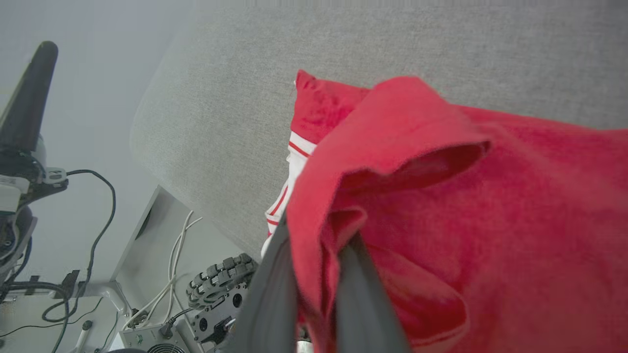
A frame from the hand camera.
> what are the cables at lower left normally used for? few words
carrying power or data
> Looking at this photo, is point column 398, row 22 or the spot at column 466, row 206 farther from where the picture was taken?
Point column 398, row 22
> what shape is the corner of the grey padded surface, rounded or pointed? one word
Rounded
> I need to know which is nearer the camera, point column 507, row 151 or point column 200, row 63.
Point column 507, row 151
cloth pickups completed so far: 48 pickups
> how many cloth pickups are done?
48 pickups
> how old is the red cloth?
can't tell from a photo
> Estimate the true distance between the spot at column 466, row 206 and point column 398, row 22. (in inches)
6.6 inches
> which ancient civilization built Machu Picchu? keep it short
the Inca
